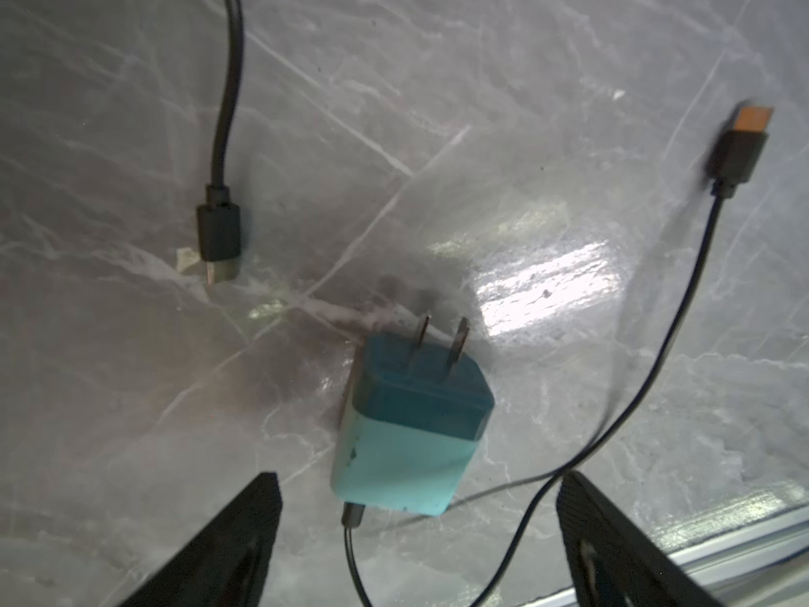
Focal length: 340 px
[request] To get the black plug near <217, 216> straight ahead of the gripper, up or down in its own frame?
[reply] up
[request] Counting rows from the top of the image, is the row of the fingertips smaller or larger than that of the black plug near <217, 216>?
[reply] larger
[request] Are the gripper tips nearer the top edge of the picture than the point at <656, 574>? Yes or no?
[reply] yes
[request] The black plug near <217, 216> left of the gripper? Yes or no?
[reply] yes
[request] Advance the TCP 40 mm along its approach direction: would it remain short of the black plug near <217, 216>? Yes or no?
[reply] no
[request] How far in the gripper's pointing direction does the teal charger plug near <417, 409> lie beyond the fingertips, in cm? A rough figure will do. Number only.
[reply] 1
